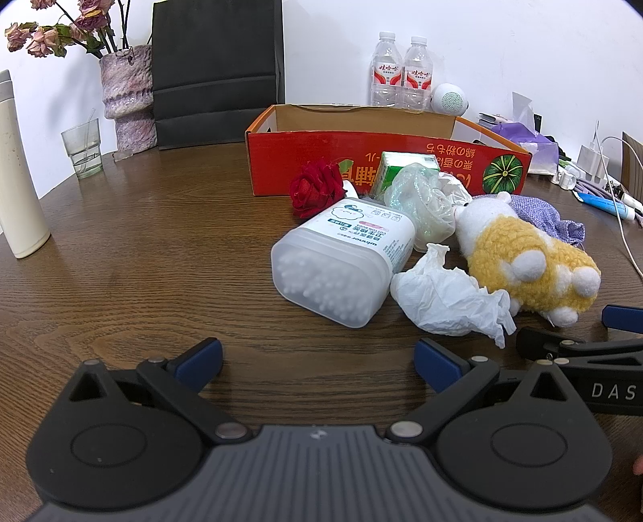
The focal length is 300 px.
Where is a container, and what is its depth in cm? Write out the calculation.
Pixel: (336, 265)
Opposite edges: (290, 230), (391, 277)
Size in pixels = √((391 − 290)² + (277 − 230)²) = 111 px
Real size ≈ 6.1 cm
Depth = focal length × real size / size in pixels = 300 × 6.1 / 111 = 16.5 cm
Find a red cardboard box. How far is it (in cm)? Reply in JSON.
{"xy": [289, 136], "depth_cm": 26.5}
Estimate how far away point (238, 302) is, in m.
0.19
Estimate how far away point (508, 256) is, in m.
0.15
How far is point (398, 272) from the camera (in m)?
0.17
